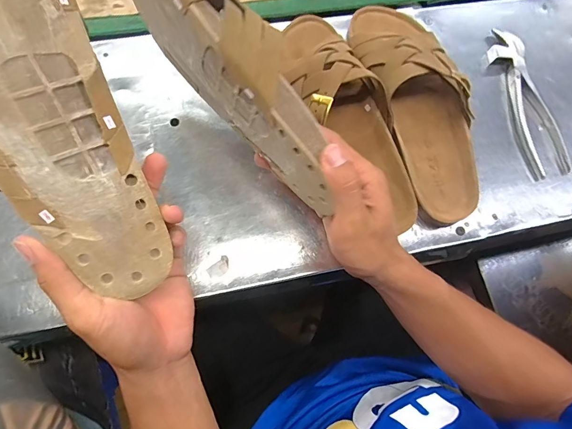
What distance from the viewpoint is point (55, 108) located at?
0.248 meters

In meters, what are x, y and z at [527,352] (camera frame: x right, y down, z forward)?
(0.229, 0.132, 0.339)

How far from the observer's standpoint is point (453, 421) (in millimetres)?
314

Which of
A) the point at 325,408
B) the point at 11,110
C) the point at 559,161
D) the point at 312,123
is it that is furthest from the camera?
the point at 559,161

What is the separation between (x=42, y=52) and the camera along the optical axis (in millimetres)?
248

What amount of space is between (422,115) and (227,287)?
28.8 centimetres

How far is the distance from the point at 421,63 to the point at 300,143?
183 mm

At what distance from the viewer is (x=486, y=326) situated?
341 mm

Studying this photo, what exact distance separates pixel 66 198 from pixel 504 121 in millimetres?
475

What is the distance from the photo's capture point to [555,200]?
1.431 ft

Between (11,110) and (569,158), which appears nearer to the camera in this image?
(11,110)

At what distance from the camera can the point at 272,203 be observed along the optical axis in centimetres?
39.4

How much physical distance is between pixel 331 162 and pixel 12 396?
0.284 metres

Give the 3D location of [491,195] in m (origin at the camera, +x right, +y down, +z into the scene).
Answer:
(0.232, -0.019, 0.421)

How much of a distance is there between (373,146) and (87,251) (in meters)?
0.296

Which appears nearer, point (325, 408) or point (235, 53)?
point (235, 53)

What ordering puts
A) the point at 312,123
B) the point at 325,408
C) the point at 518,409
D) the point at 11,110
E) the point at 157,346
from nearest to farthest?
1. the point at 11,110
2. the point at 157,346
3. the point at 312,123
4. the point at 518,409
5. the point at 325,408

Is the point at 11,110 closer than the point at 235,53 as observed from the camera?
Yes

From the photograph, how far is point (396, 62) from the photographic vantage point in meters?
0.391

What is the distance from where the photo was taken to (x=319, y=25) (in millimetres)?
448

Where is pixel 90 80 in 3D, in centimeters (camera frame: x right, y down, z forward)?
(-13.2, -8.9, 26.0)

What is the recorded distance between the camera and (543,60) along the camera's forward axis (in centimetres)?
48.2

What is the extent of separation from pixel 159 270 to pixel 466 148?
34.0 cm
